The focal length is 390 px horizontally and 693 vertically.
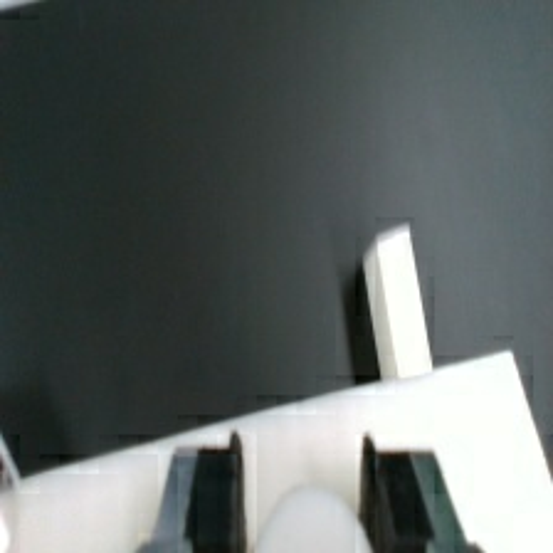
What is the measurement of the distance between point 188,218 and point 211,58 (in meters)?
0.066

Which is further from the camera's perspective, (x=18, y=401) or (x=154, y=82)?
(x=154, y=82)

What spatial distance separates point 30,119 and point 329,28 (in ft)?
0.672

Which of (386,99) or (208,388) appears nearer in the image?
(208,388)

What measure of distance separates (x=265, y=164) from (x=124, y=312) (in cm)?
10.6

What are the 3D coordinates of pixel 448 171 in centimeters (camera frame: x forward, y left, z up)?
(27.3, -11.7, 4.0)

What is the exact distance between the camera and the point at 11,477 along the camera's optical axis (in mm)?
226

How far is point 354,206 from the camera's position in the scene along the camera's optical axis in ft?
0.870

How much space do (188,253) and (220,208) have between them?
27mm

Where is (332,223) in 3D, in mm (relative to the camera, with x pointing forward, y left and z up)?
(262, -35, 18)

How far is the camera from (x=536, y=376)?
259 millimetres

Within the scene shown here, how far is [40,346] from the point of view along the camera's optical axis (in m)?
0.240

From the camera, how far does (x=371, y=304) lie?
0.254 m

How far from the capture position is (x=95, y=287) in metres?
0.247

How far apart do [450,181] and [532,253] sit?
0.062 m

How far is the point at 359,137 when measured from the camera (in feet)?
0.892

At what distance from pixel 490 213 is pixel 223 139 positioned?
186 millimetres

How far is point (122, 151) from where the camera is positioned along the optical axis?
25.9cm

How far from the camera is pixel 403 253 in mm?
233

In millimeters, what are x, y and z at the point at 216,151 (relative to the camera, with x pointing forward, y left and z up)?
(263, 43, 46)

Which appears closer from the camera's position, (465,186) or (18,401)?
(18,401)
